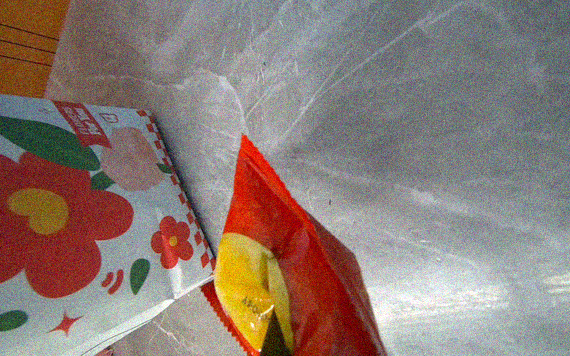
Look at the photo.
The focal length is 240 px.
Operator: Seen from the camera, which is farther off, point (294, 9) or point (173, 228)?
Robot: point (173, 228)
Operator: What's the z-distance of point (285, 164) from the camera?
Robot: around 0.206 meters
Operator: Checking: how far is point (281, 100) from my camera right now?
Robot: around 0.200 meters
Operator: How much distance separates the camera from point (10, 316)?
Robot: around 0.139 meters
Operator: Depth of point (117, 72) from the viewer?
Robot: around 0.353 meters
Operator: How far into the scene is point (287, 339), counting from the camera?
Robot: around 0.066 meters
